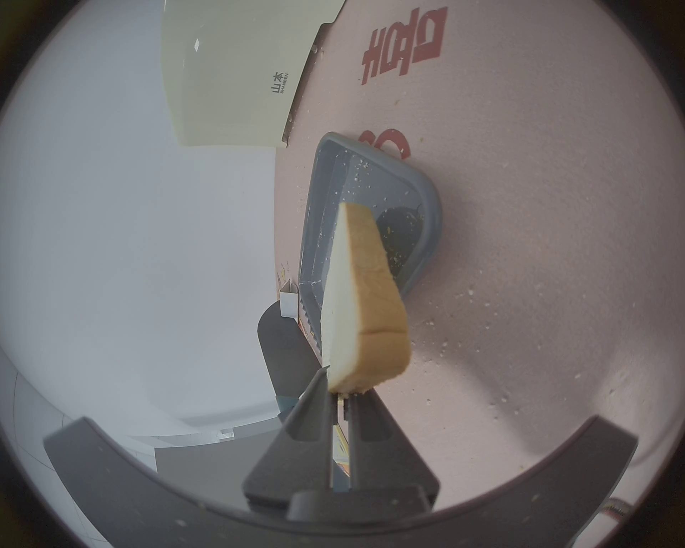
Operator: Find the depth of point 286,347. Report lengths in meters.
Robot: 0.239
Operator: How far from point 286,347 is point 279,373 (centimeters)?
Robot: 4.0
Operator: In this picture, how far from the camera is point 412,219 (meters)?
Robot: 0.068
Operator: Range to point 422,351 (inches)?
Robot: 3.0
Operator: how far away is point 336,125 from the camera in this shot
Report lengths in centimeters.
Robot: 11.0
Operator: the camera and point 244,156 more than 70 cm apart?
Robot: no
